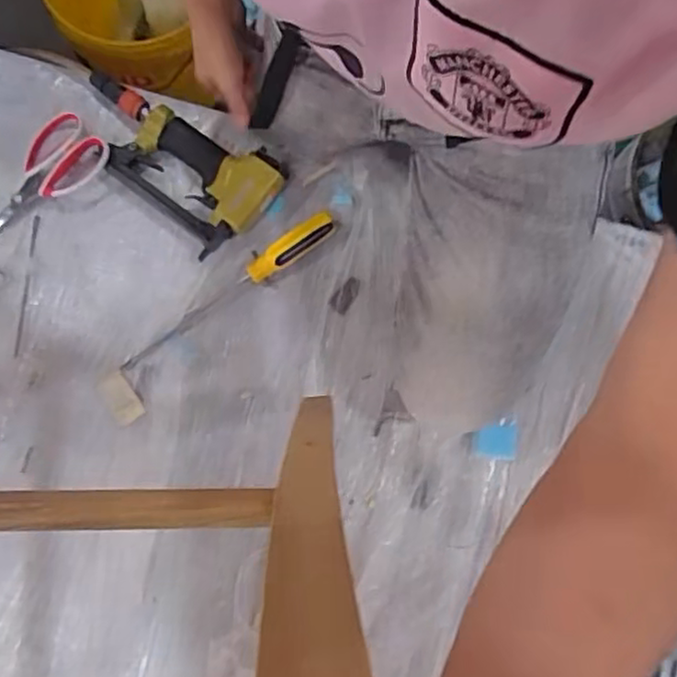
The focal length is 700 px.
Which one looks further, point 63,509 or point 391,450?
point 391,450

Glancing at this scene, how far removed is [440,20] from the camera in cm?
24.9

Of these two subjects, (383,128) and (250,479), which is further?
(250,479)

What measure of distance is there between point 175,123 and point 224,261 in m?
0.167

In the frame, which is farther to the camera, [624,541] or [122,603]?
[122,603]

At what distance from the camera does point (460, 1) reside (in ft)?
0.776

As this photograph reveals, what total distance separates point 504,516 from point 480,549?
0.148 ft

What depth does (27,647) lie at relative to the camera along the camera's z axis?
722mm

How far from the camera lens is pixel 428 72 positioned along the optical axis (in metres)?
0.279

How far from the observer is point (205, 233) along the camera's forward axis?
2.591 ft

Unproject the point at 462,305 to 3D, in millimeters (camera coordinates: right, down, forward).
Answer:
(113, -30, 649)

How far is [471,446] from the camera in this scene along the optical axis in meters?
0.766

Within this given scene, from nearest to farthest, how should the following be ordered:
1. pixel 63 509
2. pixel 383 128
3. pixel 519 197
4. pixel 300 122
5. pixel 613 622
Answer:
pixel 613 622
pixel 63 509
pixel 519 197
pixel 383 128
pixel 300 122

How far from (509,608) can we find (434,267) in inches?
16.18

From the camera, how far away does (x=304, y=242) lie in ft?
2.588

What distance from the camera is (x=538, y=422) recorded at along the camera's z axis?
806 mm

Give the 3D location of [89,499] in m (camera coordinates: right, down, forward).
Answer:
(-0.166, 0.107, 0.454)

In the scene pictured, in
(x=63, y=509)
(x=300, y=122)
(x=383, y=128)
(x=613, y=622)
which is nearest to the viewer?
(x=613, y=622)

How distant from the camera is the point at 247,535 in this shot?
75.0 cm

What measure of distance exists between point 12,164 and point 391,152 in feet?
1.470

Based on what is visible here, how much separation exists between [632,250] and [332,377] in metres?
0.384

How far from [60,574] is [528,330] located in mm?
547

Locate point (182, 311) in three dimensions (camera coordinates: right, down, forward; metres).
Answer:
(-0.179, -0.031, 0.788)
